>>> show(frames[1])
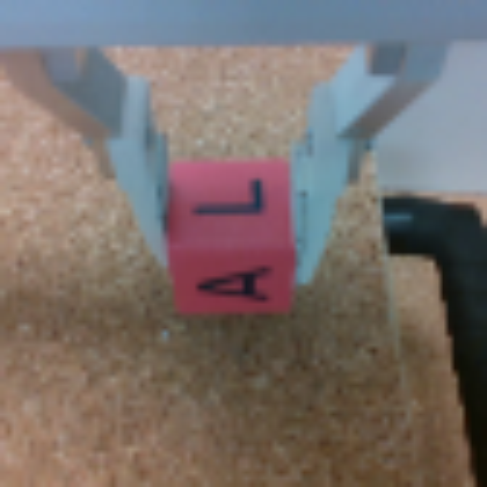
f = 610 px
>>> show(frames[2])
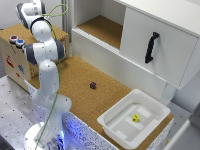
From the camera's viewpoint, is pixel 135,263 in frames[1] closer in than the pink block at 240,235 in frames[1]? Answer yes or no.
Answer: no
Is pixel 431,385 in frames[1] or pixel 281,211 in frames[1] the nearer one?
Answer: pixel 281,211 in frames[1]
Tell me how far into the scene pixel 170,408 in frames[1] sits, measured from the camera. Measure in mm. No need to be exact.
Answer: approx. 184 mm
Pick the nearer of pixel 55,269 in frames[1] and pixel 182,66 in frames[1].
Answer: pixel 55,269 in frames[1]
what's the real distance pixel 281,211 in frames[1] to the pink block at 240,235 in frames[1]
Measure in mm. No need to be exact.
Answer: approx. 14 mm
